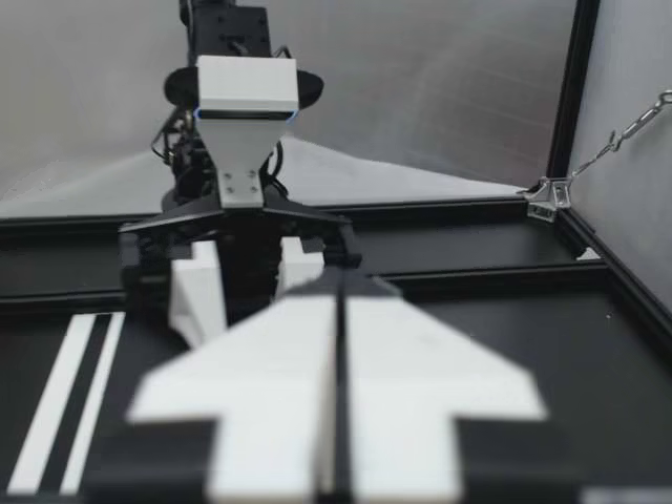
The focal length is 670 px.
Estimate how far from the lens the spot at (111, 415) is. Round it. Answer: 52 cm.
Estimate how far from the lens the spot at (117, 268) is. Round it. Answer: 72 cm.
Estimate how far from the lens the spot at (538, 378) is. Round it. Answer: 57 cm.
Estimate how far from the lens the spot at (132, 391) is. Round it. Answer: 54 cm.
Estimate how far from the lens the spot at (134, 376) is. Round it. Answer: 56 cm.
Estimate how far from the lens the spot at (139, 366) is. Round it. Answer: 57 cm.
